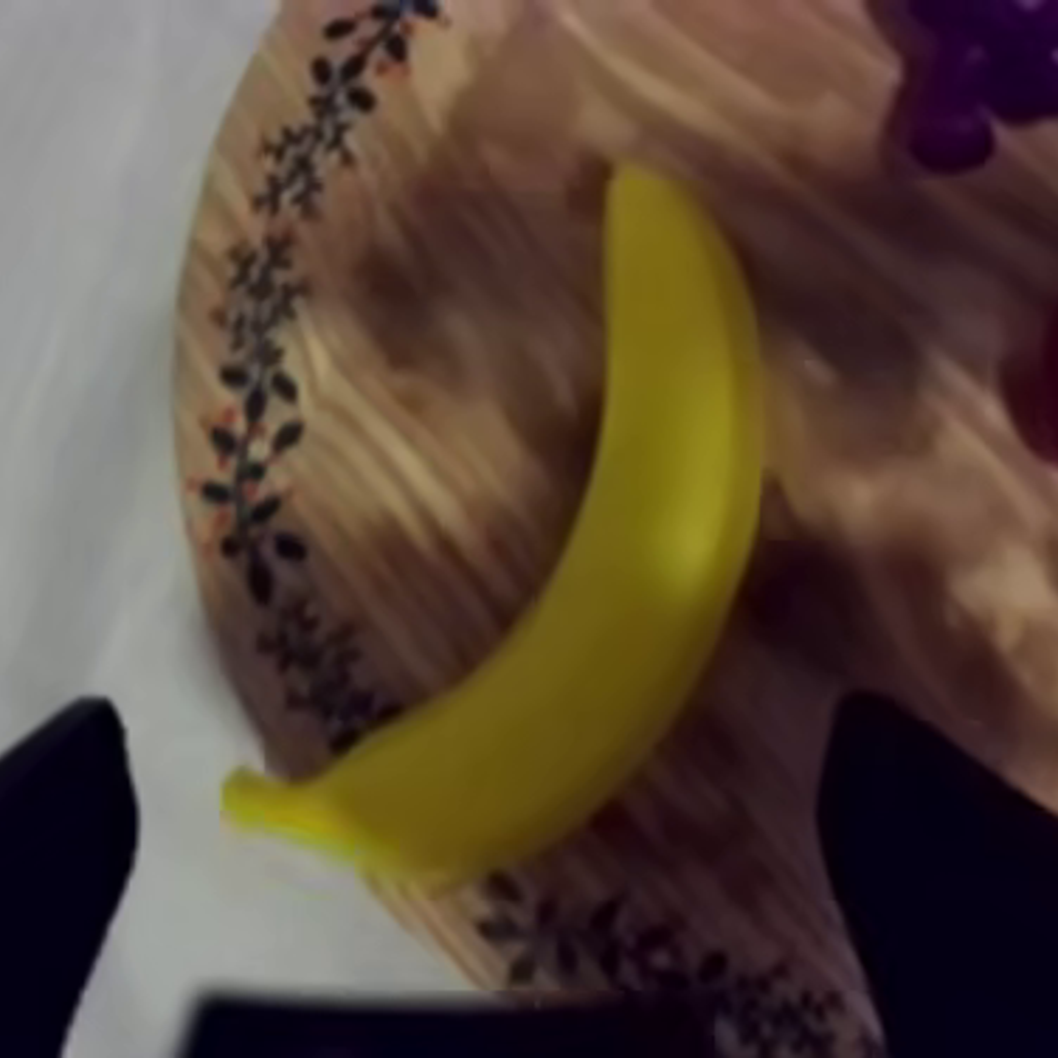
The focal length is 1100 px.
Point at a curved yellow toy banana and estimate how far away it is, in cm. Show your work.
Position in the image: (474, 783)
Endpoints: (374, 870), (745, 292)
Span in pixels = √((745 - 374)² + (870 - 292)²) = 687 px
Real span ≈ 12.6 cm
Distance from the camera = focal length · real span / span in pixels = 1100 · 12.6 / 687 = 20.2 cm
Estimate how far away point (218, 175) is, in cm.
22.3
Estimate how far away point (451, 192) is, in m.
0.219
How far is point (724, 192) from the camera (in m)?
0.209
